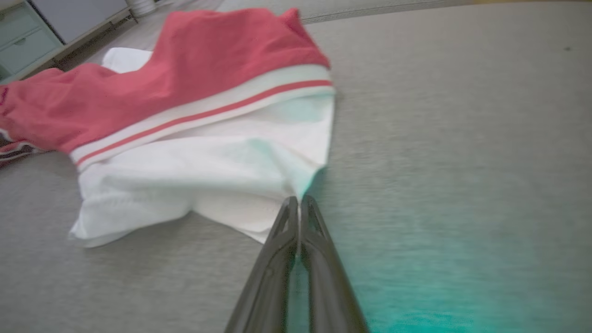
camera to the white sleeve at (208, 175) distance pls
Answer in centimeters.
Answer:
10.3 cm.
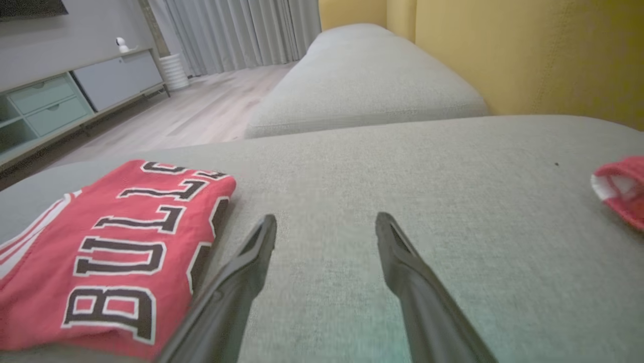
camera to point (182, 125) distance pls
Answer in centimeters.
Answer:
176.9 cm.
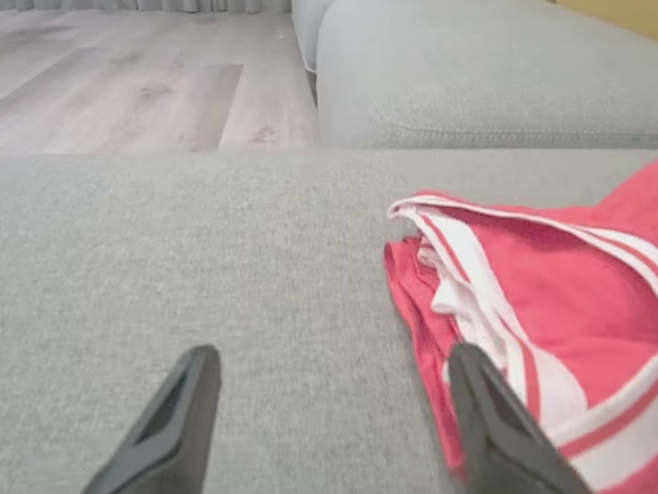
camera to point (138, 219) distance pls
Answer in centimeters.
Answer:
31.2 cm.
